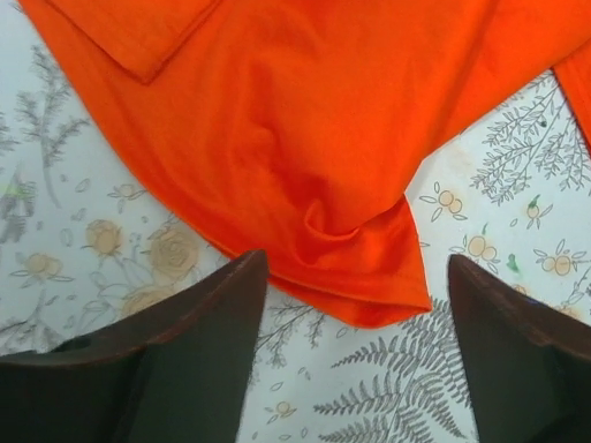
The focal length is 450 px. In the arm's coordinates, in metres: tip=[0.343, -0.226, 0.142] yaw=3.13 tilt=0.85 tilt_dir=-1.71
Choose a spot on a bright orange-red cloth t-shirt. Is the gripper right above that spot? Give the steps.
Bright orange-red cloth t-shirt: pixel (274, 74)
Where the gripper would land: (332, 233)
Gap right in the picture ≈ -0.031 m
Gap up in the picture ≈ 0.088 m
Picture right, in the arm's axes = (cos(yaw), sin(yaw)) = (cos(3.13), sin(3.13)) = (-1.000, 0.012)
Picture up, in the arm's axes = (-sin(yaw), cos(yaw)) = (-0.012, -1.000)
Move = gap right × picture right + gap up × picture up = -0.031 × (-1.000, 0.012) + 0.088 × (-0.012, -1.000) = (0.030, -0.088) m
Goal = tip + move = (0.343, -0.226) + (0.030, -0.088) = (0.373, -0.314) m
Distance to move = √(0.030² + (-0.088)²) = 0.093 m
Lined up (within 0.02 m)? 0.093 ≥ 0.02, so no
